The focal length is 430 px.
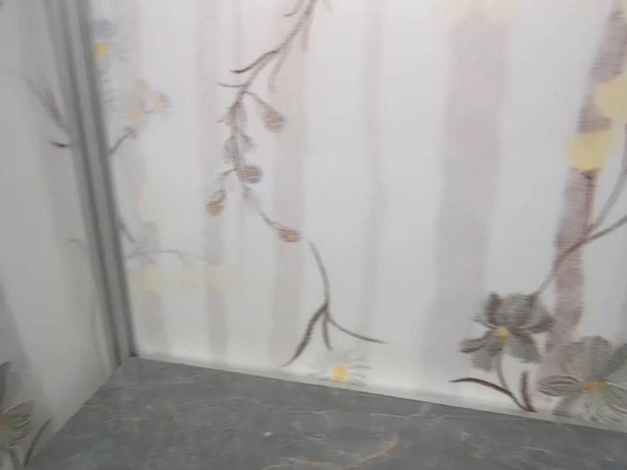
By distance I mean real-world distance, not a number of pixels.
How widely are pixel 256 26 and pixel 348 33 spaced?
0.099 metres

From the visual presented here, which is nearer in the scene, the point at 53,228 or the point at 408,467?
the point at 408,467

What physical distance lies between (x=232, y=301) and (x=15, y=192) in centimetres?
28.3

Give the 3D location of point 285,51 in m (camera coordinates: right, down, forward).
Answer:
(-0.033, -0.184, 0.483)

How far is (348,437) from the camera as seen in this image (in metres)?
0.458

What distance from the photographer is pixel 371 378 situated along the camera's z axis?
572 millimetres

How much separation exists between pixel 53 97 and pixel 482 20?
46.0 cm

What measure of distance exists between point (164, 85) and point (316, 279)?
0.286m

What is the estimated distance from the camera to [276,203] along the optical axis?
53.2 centimetres

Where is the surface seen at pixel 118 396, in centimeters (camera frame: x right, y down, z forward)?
(-24.0, 18.7, 49.1)

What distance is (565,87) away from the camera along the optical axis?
46.7cm

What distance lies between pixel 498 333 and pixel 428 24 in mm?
329

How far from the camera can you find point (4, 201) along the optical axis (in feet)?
1.344

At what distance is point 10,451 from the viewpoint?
0.417 m

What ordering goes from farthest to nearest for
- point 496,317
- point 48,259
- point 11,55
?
point 496,317, point 48,259, point 11,55

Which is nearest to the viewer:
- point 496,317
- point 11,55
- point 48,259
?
point 11,55

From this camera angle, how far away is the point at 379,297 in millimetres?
546

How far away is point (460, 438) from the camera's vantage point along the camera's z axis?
46.7cm

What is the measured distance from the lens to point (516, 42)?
461 mm

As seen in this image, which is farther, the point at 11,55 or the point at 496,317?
the point at 496,317

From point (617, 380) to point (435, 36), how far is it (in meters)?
0.412

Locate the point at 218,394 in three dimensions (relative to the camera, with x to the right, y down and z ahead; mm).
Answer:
(-118, 185, 510)

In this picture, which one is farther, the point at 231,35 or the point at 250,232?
the point at 250,232
